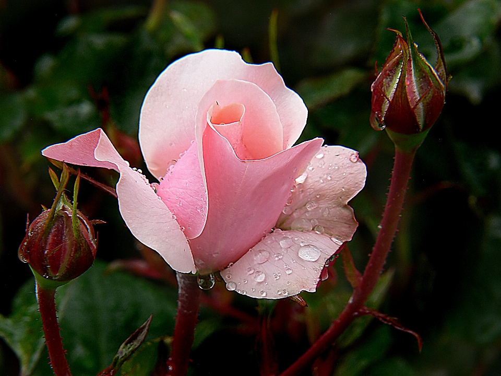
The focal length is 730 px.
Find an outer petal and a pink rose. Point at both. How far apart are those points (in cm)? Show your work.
Outer petal: at (188, 93), depth: about 16.3 cm
Pink rose: at (230, 177), depth: about 14.5 cm
Gap in the image plane: about 2.1 cm
Depth gap = 16.3 - 14.5 = 1.8 cm
Distance = sqrt(gap in the image plane^2 + depth gap^2) = sqrt(2.1^2 + 1.8^2) = 2.8 cm
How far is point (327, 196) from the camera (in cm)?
16.0
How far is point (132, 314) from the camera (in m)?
0.231
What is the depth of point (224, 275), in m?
0.153
